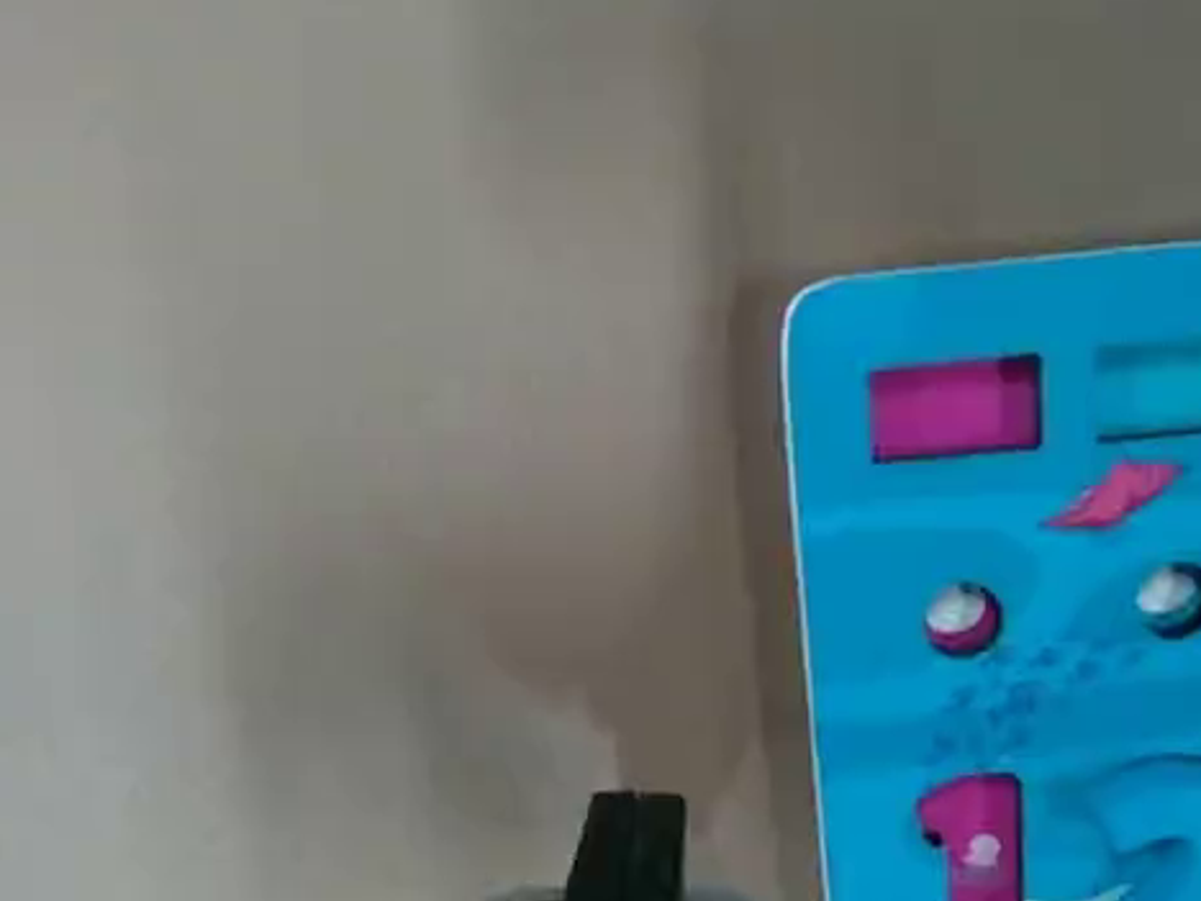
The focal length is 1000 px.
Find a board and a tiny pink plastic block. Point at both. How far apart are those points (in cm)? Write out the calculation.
Board: at (1156, 512), depth ≈ 15.0 cm
Tiny pink plastic block: at (961, 406), depth ≈ 14.8 cm
Offset across the image ≈ 3.4 cm
Depth offset = 15.0 − 14.8 = 0.2 cm
Straight-line distance = √(offset across the image² + depth offset²) = √(3.4² + 0.2²) = 3.4 cm
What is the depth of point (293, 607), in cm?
16.0
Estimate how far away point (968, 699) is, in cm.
15.8
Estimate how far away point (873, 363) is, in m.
0.14
